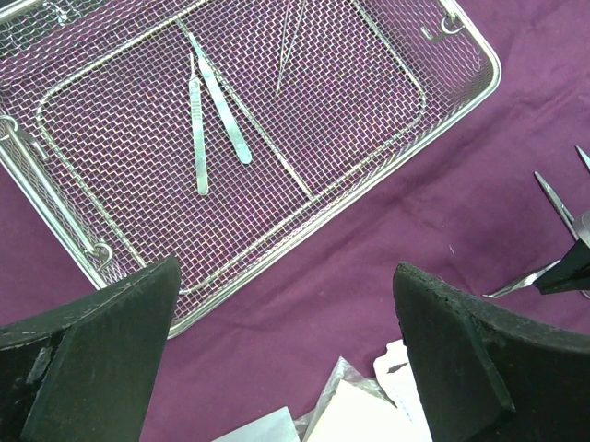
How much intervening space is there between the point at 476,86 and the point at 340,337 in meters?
0.250

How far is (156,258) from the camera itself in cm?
30.3

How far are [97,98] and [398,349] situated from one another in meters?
0.343

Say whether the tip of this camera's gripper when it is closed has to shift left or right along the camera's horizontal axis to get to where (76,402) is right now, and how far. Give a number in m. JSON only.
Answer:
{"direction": "left", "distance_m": 0.045}

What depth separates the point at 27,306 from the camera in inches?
11.19

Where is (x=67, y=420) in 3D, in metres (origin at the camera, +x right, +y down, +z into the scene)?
(-0.047, 0.042, 0.076)

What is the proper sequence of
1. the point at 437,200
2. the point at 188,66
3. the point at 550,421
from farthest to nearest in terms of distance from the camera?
the point at 437,200 → the point at 188,66 → the point at 550,421

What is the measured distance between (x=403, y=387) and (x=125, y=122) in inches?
13.15

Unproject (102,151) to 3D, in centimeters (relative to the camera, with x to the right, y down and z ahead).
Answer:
(-15.9, -6.2, 30.8)

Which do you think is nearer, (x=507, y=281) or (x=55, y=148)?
(x=55, y=148)

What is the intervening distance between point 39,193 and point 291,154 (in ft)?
0.658

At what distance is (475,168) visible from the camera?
356mm

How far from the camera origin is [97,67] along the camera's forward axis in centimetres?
31.2

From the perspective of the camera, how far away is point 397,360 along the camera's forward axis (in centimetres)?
31.9

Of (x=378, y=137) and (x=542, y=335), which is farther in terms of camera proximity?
(x=378, y=137)

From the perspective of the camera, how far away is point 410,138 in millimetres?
345

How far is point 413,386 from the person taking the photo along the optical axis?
31.3 cm

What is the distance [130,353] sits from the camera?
0.345ft

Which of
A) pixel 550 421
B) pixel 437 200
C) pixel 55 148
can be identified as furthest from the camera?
pixel 437 200

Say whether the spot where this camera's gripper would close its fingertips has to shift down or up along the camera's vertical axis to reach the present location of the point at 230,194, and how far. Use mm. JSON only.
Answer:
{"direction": "up", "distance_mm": 44}

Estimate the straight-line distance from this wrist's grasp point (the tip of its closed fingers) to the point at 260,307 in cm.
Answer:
17.1

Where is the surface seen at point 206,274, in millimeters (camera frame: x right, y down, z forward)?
(-70, 44, 310)

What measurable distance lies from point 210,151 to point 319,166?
0.098m

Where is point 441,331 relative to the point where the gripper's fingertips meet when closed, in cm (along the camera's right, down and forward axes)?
(4.5, 1.2, -4.8)

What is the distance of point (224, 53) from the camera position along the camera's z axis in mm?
329

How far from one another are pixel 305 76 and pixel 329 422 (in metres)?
0.303

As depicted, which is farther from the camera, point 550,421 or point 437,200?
point 437,200
